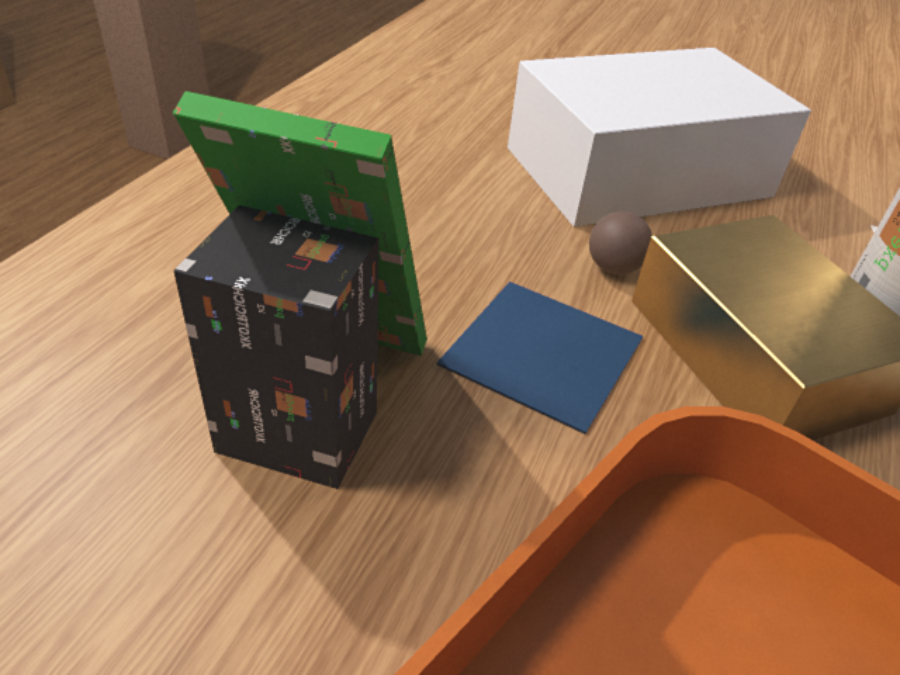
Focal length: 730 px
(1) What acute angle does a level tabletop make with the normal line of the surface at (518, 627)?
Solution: ~90 degrees
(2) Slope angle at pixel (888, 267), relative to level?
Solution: ~90 degrees
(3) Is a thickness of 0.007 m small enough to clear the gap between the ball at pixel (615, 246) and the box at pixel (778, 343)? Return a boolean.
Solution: true
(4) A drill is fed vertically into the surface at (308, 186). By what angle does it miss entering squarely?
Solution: ~66 degrees
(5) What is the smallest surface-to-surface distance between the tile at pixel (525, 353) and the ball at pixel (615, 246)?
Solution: ~0.041 m
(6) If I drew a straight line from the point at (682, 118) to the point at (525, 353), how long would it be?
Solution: ~0.224 m
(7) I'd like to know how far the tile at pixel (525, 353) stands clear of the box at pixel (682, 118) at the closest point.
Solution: ~0.090 m
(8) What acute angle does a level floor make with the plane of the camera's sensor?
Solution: ~48 degrees
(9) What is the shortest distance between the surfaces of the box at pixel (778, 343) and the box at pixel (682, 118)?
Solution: ~0.087 m
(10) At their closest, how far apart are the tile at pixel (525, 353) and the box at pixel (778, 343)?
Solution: ~0.013 m
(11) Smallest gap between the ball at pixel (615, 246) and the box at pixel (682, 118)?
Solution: ~0.032 m
